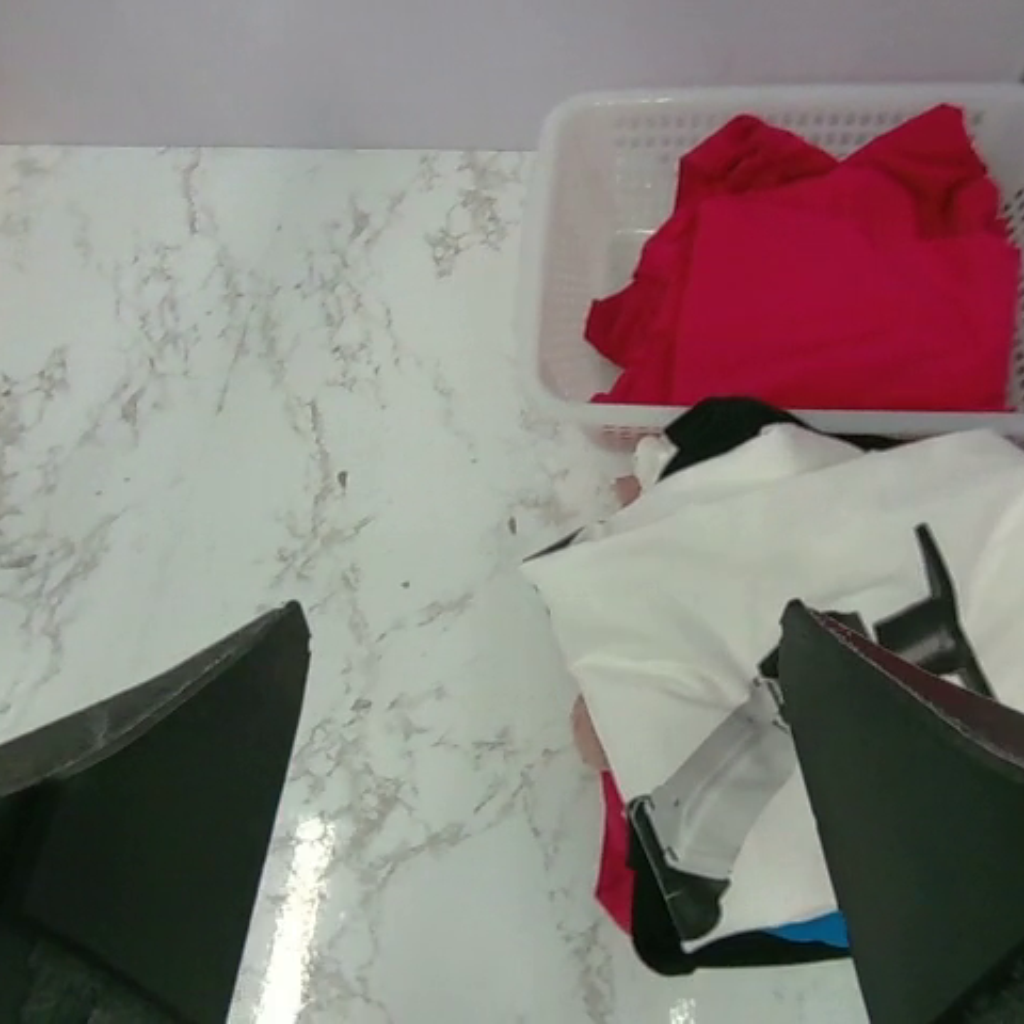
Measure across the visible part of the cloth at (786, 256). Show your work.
Actual size ≈ 24.8 cm
Opposite edges: (644, 254), (1019, 260)
Size in the image = √((1019 - 644)² + (260 - 254)²) = 375 px
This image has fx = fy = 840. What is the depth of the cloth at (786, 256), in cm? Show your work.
Depth = focal length × actual size / size in the image = 840 × 24.8 / 375 = 55.6 cm
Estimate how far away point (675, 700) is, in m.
0.381
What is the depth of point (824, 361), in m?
0.549
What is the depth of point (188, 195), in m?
0.723
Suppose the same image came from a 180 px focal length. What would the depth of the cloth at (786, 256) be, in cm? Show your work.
Depth = focal length × actual size / size in the image = 180 × 24.8 / 375 = 11.9 cm
